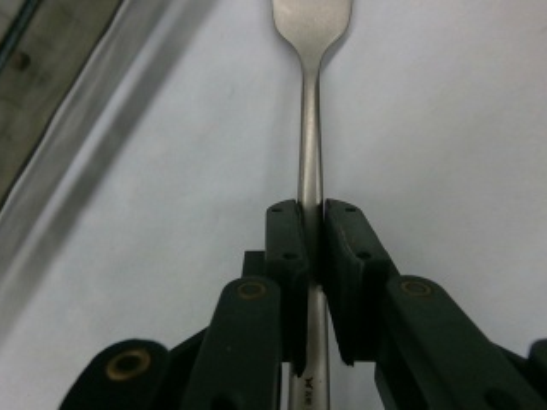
(1) Which is nearer in depth, the spot at <48, 24> or the fork at <310, 128>?
Solution: the spot at <48, 24>
(2) Which is closer to where the photo was taken from, the spot at <219, 40> or the spot at <298, 378>?
Solution: the spot at <298, 378>
